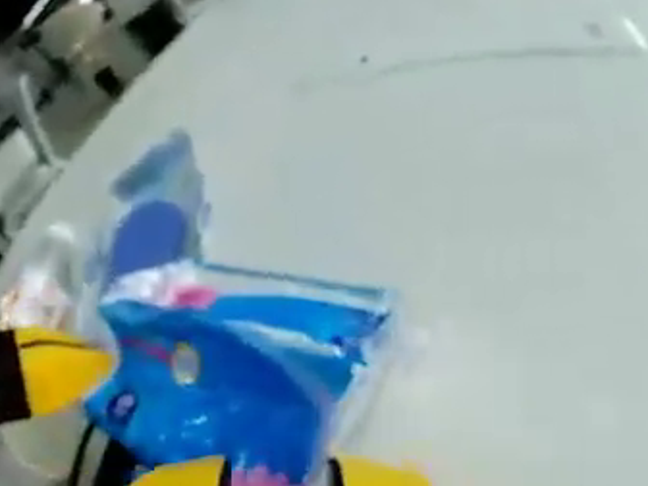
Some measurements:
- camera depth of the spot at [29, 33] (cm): 297.4
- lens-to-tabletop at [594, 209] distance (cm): 16.1
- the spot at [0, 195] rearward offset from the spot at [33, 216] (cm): 91.4
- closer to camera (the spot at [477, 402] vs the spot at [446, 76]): spot at [477, 402]
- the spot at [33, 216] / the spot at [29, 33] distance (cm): 412.8
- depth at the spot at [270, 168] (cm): 28.1
